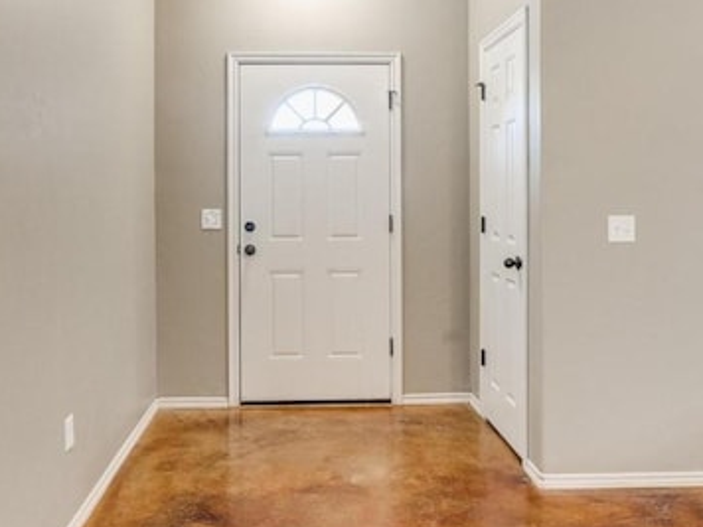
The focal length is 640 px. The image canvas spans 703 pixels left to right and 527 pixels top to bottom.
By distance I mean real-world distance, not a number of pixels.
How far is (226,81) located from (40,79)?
1696 millimetres

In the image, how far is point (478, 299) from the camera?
366 centimetres

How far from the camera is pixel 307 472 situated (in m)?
2.87

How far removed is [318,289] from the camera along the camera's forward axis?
3691 millimetres

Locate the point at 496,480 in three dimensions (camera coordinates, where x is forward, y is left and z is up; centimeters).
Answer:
(288, -59, -90)

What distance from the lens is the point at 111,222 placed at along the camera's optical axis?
265 centimetres

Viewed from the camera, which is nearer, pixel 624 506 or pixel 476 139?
pixel 624 506

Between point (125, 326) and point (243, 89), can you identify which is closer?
point (125, 326)

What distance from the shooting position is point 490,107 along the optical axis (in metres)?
3.33

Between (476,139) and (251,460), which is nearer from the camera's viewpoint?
(251,460)

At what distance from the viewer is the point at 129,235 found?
2956 millimetres

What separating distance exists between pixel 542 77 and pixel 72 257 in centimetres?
198

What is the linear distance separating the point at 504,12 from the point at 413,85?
0.71m

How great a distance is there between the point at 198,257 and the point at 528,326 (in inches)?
70.2

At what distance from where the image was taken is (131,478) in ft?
8.98

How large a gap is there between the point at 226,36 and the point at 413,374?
7.26 feet

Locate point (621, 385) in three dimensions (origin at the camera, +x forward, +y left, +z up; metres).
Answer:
(2.83, -1.09, -0.49)

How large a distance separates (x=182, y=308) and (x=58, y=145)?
66.3 inches

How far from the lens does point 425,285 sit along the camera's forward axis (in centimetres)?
377

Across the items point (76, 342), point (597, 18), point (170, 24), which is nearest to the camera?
point (76, 342)

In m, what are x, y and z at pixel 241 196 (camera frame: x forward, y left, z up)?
(3.56, 0.63, 0.39)

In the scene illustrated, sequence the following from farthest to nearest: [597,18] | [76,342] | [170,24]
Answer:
[170,24] > [597,18] > [76,342]

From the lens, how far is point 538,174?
2723mm
